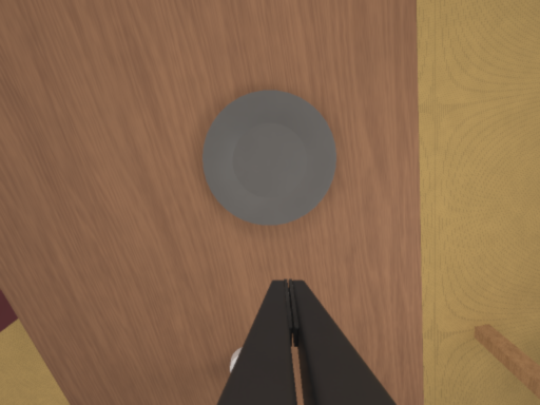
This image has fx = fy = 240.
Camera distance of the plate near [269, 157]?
Looks like 41.0 cm.
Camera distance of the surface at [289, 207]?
Looks like 42.8 cm.
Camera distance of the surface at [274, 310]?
Looks like 10.3 cm.
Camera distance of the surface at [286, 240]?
Looks like 45.8 cm.
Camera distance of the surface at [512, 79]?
Looks like 126.1 cm.
